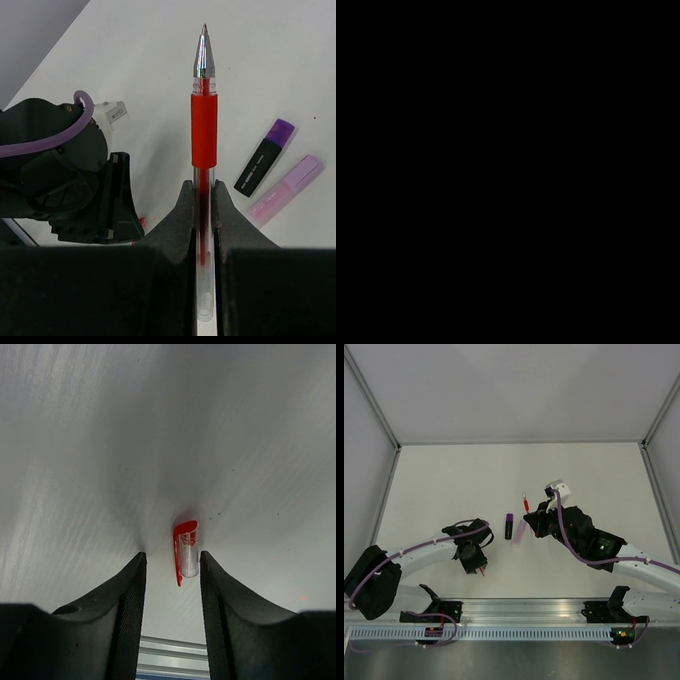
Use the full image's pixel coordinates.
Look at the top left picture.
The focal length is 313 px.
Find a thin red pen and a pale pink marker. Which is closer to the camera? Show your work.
Thin red pen: at (204, 125), depth ≈ 11.7 cm
Pale pink marker: at (285, 185), depth ≈ 35.8 cm
Depths: 11.7 < 35.8
Answer: thin red pen
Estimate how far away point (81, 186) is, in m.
0.268
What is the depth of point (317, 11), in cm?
45.6
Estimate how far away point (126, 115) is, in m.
0.495
